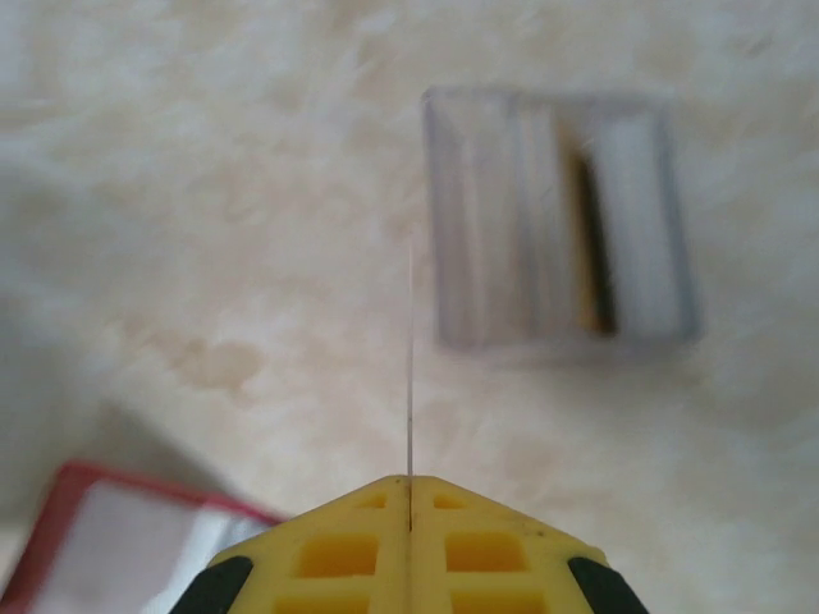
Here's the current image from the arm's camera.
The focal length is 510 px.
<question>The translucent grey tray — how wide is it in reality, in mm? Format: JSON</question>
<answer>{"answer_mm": 122}</answer>
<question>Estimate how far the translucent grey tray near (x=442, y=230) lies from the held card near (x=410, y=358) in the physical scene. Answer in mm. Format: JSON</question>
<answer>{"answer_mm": 65}</answer>
